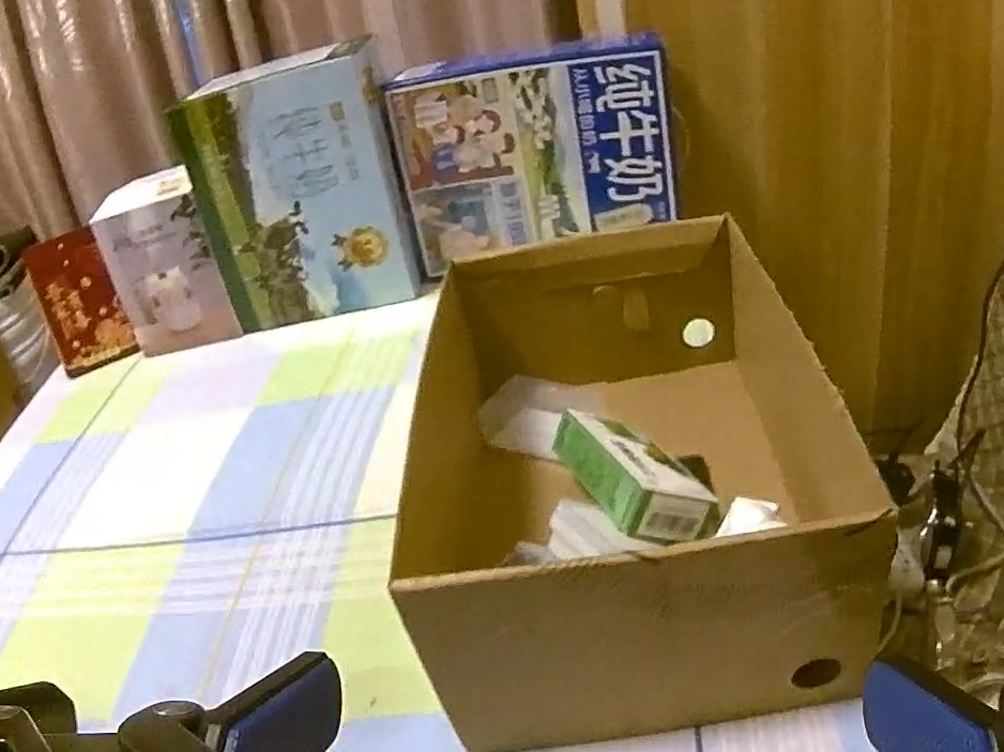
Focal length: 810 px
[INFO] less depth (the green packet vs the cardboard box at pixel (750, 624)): The cardboard box
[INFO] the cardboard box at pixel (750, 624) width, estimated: 22 centimeters
